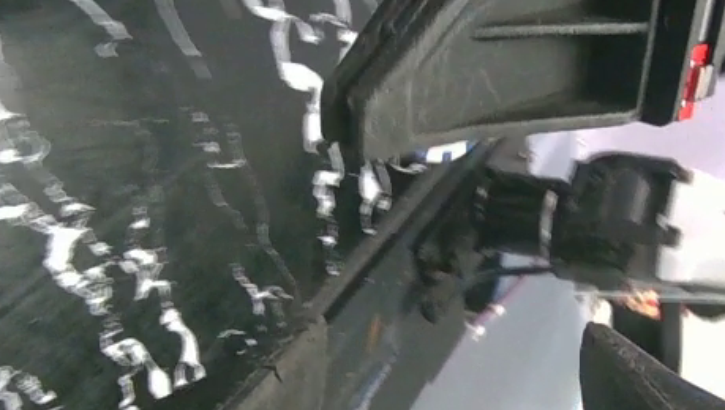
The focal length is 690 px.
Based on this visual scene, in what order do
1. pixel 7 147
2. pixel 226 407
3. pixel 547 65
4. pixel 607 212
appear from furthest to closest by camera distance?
pixel 607 212 → pixel 7 147 → pixel 547 65 → pixel 226 407

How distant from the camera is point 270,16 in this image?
310 mm

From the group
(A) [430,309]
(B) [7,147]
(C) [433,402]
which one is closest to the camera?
(B) [7,147]

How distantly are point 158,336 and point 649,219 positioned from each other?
30.2 cm

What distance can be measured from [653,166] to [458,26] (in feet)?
1.109

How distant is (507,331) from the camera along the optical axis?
24.70 inches

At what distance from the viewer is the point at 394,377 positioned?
445 mm

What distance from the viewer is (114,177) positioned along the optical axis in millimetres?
253

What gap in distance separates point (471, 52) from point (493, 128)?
0.019 metres

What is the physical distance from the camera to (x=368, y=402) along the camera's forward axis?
0.422 meters

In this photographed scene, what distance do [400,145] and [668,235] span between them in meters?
0.322

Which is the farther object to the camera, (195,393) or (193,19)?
(193,19)

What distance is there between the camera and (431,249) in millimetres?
455

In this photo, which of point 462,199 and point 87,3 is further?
point 462,199

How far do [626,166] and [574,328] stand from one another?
1.503ft

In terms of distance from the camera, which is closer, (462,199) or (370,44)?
(370,44)

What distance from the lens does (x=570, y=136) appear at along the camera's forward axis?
72.3 centimetres

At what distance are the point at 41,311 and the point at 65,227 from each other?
28mm

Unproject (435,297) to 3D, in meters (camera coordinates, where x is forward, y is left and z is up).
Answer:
(0.466, -0.051, -0.064)

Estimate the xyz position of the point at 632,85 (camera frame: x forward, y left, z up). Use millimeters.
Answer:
(167, -68, 30)

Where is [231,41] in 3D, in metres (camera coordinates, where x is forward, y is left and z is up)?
(0.291, 0.051, 0.066)

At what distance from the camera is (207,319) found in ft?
0.976

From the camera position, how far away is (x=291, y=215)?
1.104ft
